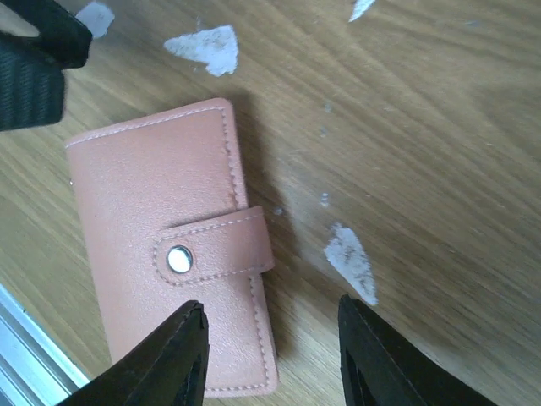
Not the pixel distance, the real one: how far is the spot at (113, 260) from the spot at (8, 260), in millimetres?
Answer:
Roughly 107 mm
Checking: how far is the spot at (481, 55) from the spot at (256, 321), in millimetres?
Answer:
Roughly 109 mm
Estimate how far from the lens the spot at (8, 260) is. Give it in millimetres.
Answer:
Roughly 186 mm
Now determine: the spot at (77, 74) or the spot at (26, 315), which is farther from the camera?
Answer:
The spot at (26, 315)
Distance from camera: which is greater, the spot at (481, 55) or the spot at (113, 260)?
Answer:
The spot at (113, 260)
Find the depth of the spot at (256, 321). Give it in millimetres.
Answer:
Roughly 115 mm
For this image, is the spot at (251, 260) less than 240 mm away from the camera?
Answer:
Yes
